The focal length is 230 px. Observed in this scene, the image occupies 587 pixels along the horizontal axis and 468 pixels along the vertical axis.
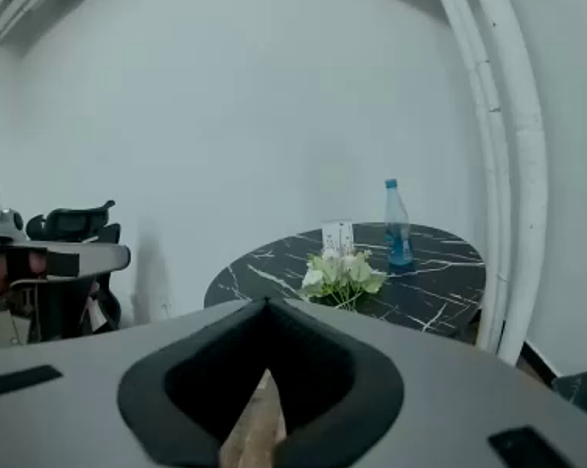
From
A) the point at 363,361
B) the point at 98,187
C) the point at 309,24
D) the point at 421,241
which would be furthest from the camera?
the point at 98,187

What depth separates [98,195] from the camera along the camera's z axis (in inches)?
48.76

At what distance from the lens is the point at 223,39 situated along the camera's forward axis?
2.866 ft

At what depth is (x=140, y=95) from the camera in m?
1.009

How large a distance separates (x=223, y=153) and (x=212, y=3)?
833mm

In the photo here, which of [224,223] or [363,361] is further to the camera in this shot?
[224,223]

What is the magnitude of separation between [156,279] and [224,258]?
523 mm

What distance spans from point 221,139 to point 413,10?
1.128m

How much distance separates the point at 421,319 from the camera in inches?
16.26

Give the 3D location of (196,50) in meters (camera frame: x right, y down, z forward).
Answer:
(-0.486, -0.924, 0.903)

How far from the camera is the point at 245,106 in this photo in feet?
3.187

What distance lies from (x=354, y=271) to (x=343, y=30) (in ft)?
3.379

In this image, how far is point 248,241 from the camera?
1163mm

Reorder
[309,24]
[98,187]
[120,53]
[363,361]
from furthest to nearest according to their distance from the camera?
[98,187] → [120,53] → [309,24] → [363,361]

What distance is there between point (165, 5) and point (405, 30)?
1.321 m

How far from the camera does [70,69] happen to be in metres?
1.000

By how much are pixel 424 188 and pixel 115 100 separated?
1767 mm

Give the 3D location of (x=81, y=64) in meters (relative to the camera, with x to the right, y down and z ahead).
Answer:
(-1.486, -1.126, 0.983)

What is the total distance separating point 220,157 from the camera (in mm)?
1059

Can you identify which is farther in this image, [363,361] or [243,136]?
[243,136]

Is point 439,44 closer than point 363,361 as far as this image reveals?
No

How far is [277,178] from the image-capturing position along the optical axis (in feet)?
3.458

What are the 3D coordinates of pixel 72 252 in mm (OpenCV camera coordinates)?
(-173, 23, 143)
